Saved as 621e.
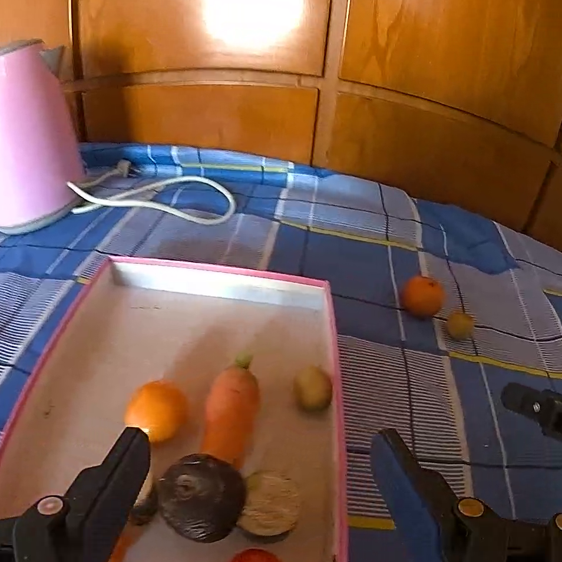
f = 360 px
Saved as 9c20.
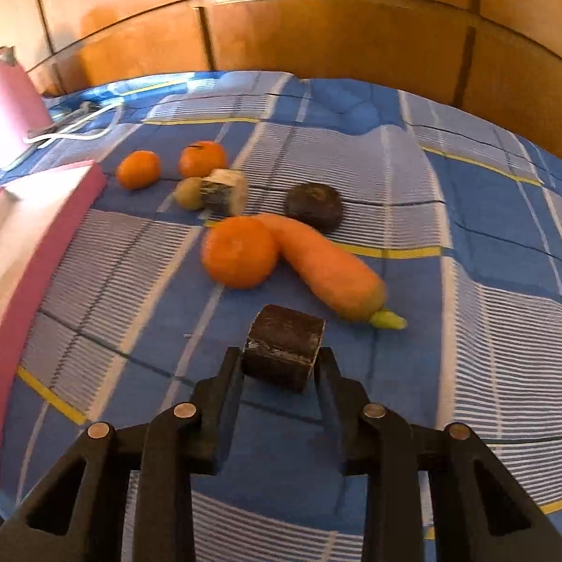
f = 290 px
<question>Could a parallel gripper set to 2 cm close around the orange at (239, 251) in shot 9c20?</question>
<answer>nope</answer>
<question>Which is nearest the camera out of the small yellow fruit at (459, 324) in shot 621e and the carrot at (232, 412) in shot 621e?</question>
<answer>carrot</answer>
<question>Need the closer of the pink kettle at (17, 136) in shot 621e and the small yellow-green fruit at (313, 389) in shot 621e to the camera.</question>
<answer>small yellow-green fruit</answer>
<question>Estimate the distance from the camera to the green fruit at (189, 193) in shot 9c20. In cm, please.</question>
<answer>20</answer>
